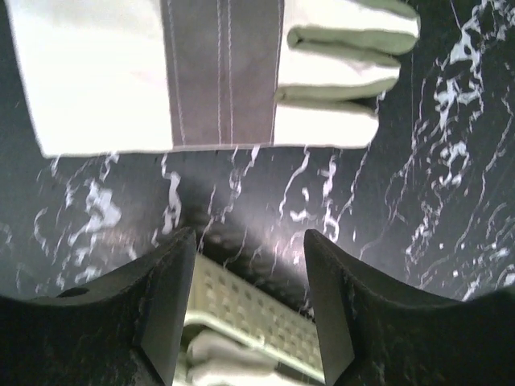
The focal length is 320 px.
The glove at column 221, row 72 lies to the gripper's left.
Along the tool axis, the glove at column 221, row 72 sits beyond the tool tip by 0.12m.
